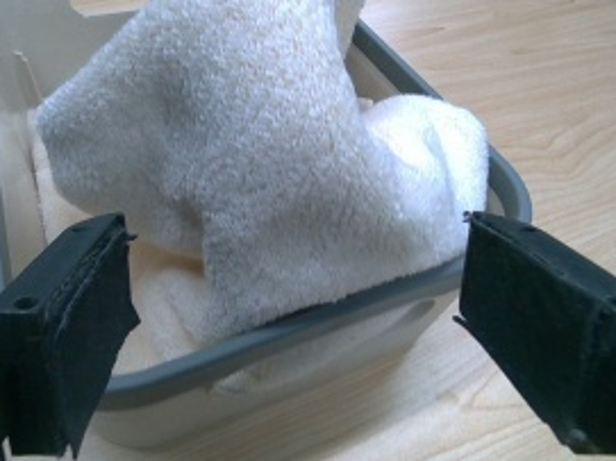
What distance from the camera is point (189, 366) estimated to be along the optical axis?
0.133 metres

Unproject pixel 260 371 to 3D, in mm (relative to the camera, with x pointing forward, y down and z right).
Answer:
(159, 45, -16)

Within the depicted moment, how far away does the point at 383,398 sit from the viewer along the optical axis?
23.3 cm

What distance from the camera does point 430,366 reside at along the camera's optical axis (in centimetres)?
24.7

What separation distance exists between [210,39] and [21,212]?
0.132 m

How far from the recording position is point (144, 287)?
0.191 meters

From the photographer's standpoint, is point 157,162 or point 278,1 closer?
point 278,1

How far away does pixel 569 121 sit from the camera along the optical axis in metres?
0.397

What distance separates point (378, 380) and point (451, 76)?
0.275 metres

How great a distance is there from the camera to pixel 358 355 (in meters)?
0.213

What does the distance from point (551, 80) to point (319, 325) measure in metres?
0.375

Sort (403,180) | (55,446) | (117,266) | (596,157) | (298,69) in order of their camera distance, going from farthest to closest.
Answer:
(596,157) → (403,180) → (298,69) → (117,266) → (55,446)

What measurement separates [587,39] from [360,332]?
449mm

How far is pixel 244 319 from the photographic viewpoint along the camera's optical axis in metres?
0.140

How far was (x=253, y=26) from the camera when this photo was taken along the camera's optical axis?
0.362ft

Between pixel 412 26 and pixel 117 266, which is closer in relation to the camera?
pixel 117 266

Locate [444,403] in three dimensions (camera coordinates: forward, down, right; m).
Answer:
(0.237, 0.079, 0.061)

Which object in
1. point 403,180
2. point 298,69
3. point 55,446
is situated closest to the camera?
point 55,446

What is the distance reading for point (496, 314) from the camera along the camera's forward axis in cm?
9.4

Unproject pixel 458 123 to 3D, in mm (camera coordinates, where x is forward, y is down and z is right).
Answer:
(201, -42, 58)

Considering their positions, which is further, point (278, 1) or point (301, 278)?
point (301, 278)

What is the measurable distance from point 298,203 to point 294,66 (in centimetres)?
3.2

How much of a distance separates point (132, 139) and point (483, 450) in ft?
0.642
